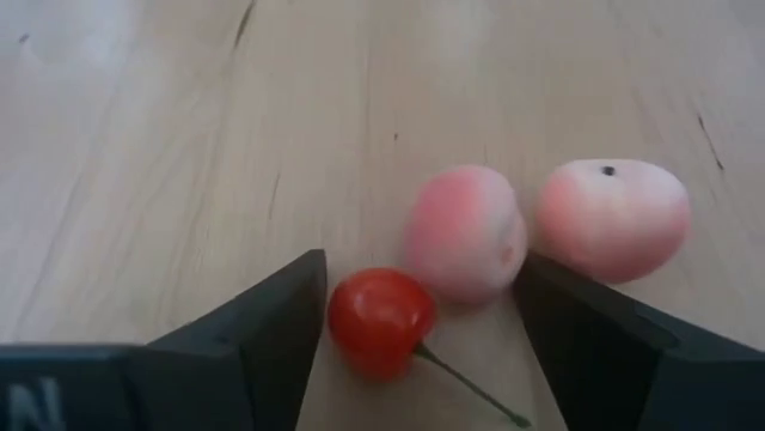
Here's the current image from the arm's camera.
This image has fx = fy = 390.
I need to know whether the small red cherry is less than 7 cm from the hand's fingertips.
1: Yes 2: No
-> 1: Yes
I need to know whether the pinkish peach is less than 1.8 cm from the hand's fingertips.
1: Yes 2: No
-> 2: No
